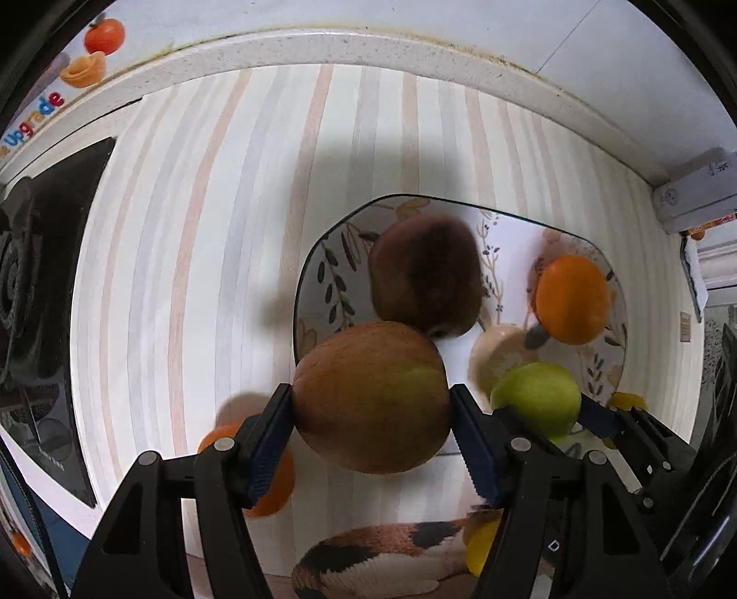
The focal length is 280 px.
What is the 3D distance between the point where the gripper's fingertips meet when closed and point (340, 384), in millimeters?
41

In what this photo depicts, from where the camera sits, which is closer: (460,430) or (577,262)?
(460,430)

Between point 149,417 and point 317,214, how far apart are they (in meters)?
0.200

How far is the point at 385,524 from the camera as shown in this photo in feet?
0.566

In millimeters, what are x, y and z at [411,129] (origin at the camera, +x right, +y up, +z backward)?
(33, 150, -194)

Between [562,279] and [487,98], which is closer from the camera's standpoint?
[562,279]

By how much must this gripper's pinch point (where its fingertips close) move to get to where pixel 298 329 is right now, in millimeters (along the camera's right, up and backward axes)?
(-38, 26, -17)

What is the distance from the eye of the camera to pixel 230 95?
0.178 meters

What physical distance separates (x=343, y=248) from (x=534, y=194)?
18.1 cm

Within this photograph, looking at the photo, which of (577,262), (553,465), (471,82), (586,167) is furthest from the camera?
(586,167)

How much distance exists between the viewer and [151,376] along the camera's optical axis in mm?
159

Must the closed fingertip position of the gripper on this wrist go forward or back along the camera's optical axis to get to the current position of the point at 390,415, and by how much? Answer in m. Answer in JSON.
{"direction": "back", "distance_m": 0.042}

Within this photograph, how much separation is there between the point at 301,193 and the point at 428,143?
0.360 feet

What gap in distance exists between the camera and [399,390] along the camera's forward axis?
0.090 meters

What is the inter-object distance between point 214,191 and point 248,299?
0.294ft

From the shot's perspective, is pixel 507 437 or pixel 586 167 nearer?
pixel 507 437

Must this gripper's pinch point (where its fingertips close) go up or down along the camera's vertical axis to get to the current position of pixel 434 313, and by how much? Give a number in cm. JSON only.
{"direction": "up", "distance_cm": 3.5}

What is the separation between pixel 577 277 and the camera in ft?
0.480

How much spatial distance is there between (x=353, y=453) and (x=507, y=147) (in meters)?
0.268

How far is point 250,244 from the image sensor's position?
17.5 cm

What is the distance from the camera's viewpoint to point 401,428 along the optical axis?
3.49 inches

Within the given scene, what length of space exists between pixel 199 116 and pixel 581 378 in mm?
410

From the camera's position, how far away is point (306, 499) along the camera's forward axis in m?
0.168

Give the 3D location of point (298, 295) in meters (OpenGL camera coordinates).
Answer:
(-0.038, 0.010, -0.147)

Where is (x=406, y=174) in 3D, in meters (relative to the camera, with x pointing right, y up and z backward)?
(0.027, 0.103, -0.191)

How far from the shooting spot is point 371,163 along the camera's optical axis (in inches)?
7.42

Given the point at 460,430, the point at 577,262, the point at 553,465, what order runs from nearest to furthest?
the point at 553,465
the point at 460,430
the point at 577,262
